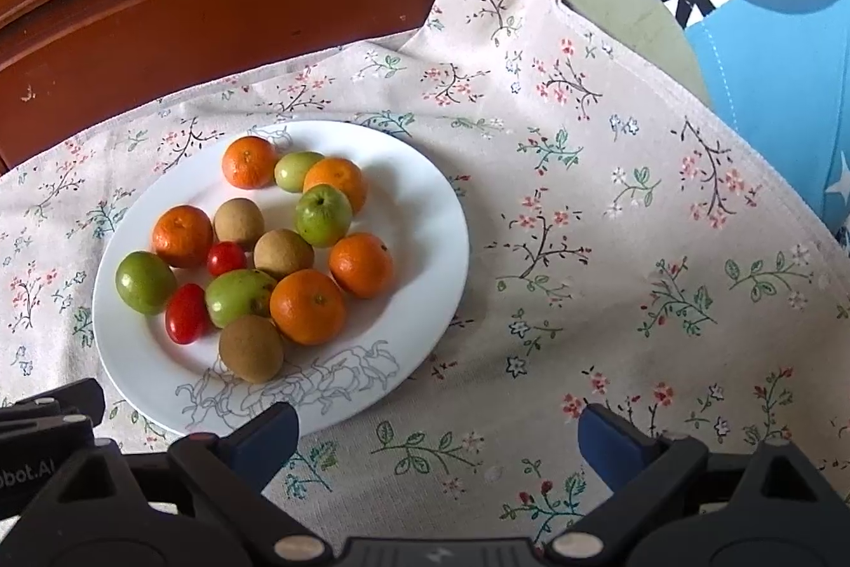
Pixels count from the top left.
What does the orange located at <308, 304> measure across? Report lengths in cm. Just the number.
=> 3.1
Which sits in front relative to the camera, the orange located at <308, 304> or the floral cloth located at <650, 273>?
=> orange
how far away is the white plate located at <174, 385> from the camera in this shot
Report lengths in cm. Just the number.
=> 18.6
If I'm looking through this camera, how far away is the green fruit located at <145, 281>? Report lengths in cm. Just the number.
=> 19.4
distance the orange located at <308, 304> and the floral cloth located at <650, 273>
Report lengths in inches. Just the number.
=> 6.7
